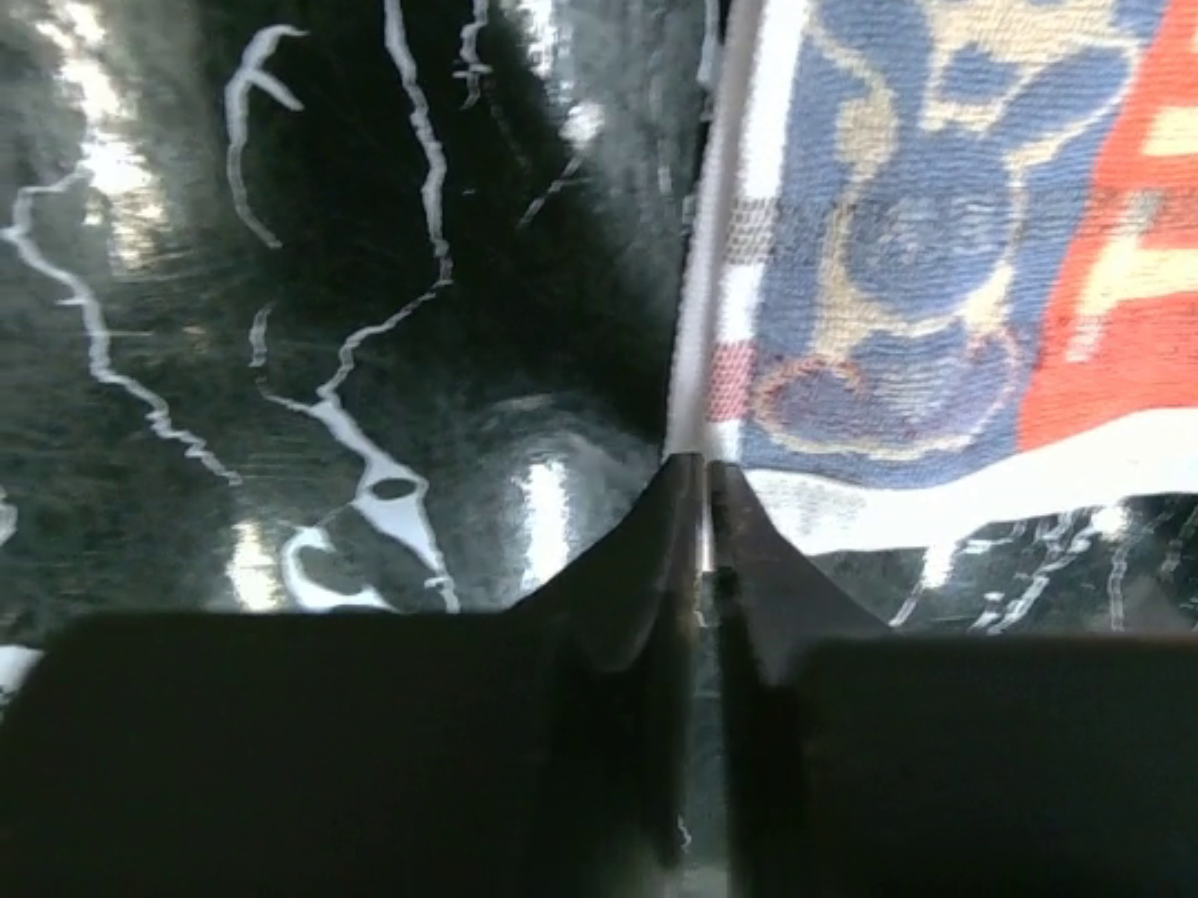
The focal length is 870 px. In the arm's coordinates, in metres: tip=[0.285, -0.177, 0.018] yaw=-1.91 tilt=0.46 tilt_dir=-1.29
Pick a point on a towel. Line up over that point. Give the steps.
Towel: pixel (1059, 232)
Going straight down, the gripper lands at: (703, 484)
Offset right in the picture ≈ 0.063 m
Offset up in the picture ≈ 0.038 m
Picture right, in the arm's axes = (cos(yaw), sin(yaw)) = (cos(-1.91), sin(-1.91)) = (-0.333, -0.943)
Picture up, in the arm's axes = (-sin(yaw), cos(yaw)) = (0.943, -0.333)
Move = offset right * picture right + offset up * picture up = 0.063 * (-0.333, -0.943) + 0.038 * (0.943, -0.333) = (0.015, -0.072) m
Target = tip + move = (0.285, -0.177) + (0.015, -0.072) = (0.300, -0.249) m
Distance to move = sqrt(0.015^2 + (-0.072)^2) = 0.074 m
Lined up to begin with (within 0.02 m)? 0.074 >= 0.02, so no
